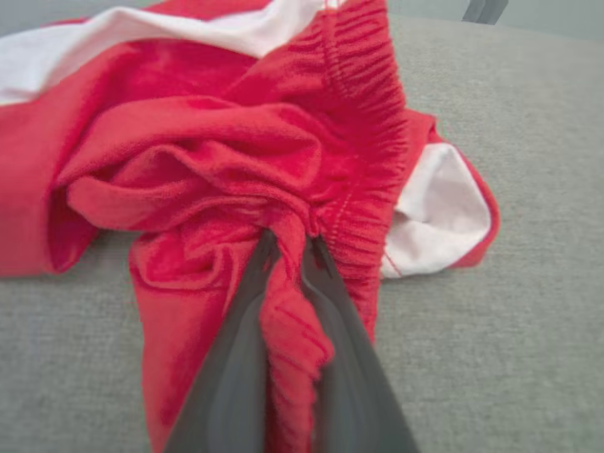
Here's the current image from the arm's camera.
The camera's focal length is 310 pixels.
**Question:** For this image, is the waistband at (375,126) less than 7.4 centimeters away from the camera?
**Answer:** No.

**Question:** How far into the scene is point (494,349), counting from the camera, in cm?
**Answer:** 11 centimeters.

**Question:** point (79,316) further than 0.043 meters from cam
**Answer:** Yes.

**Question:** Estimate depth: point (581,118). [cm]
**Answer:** 19 centimeters.

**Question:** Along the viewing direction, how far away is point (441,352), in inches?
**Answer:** 4 inches.

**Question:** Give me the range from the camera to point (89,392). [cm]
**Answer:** 9 centimeters.

